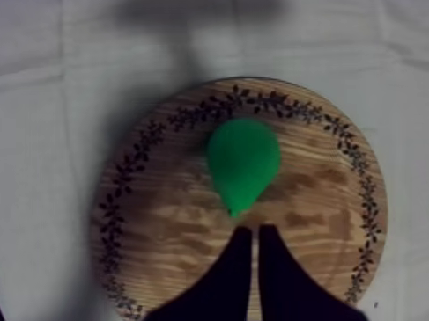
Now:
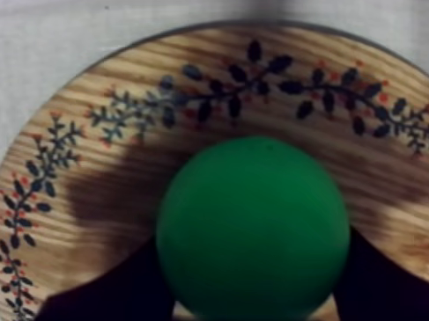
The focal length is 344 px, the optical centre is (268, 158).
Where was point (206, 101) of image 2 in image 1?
[218, 110]
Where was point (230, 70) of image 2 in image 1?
[227, 97]
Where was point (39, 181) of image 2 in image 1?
[139, 153]
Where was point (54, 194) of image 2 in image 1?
[147, 160]
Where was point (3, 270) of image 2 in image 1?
[106, 214]
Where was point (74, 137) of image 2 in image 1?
[161, 129]
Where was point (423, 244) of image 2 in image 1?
[325, 170]
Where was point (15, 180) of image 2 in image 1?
[125, 155]
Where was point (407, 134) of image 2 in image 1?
[302, 115]
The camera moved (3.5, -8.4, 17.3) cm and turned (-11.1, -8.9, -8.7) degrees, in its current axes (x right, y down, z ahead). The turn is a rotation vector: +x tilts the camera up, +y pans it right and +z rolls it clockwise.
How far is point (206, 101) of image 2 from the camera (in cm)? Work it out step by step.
In image 1: (218, 110)
Lens distortion: small
With the camera's turn undone = (218, 110) rotated by (11.1, 8.9, 8.7) degrees = (284, 37)
Disparity in x = 284 - 206 = 78 px
Pixels from centre = 284 - 268 = 16 px
Depth = (focal length · move right - pixels from centre · move ahead) / disparity = (344 · 3.5 - 16 · 17.3) / 78 = (1204 - 276.8) / 78 = 927.2 / 78 = 11.9 cm
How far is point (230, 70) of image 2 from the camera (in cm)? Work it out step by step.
In image 1: (227, 97)
Lens distortion: small
With the camera's turn undone = (227, 97) rotated by (11.1, 8.9, 8.7) degrees = (295, 24)
Disparity in x = 295 - 230 = 65 px
Pixels from centre = 295 - 268 = 27 px
Depth = (focal length · move right - pixels from centre · move ahead) / disparity = (344 · 3.5 - 27 · 17.3) / 65 = (1204 - 467.1) / 65 = 736.9 / 65 = 11.3 cm
